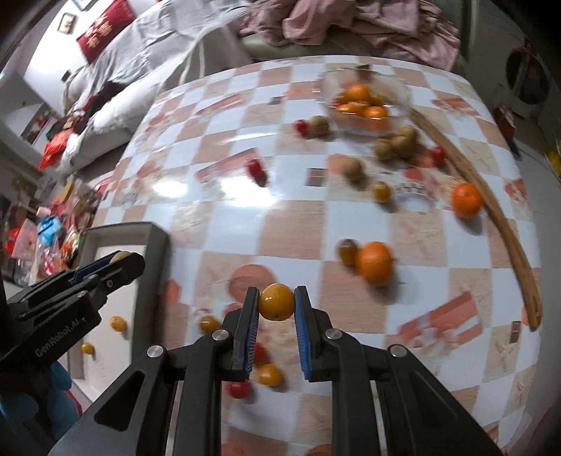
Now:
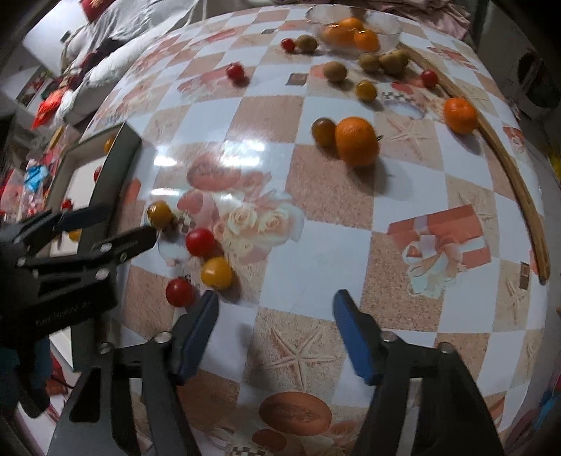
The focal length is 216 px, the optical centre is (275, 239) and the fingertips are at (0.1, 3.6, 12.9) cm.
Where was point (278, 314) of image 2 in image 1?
[317, 397]
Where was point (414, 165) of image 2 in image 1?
[422, 267]
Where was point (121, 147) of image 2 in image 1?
[153, 248]
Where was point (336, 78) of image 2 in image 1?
[353, 178]
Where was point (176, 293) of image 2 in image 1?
[236, 390]
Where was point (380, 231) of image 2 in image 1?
[392, 333]
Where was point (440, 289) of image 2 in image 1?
[437, 365]
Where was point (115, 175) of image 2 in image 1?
[152, 275]
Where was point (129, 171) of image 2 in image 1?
[164, 269]
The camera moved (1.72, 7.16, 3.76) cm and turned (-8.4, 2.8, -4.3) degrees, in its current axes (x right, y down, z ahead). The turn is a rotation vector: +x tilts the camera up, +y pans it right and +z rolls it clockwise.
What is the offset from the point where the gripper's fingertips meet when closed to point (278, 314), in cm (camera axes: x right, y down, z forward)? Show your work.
Match in image 1: (317, 397)
Lens distortion: too large to triangulate
Depth by eye ≈ 13.8 cm
Right of the camera ≈ 0.2 cm
Down from the camera ≈ 5.0 cm
Offset = (right, down, depth) - fingertips = (0.2, 5.0, 13.8) - (0.1, 3.6, 12.9) = (0.1, 1.4, 0.9) cm
Between the fingers? maybe
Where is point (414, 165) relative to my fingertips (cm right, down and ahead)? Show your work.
Match in image 1: (422, 267)
Lens distortion: too large to triangulate
Depth by eye ≈ 14.1 cm
Right of the camera ≈ 11.3 cm
Down from the camera ≈ -6.0 cm
Offset = (right, down, depth) - fingertips = (11.3, -6.0, 14.1) - (0.1, 3.6, 12.9) = (11.2, -9.6, 1.2) cm
Between the fingers? no
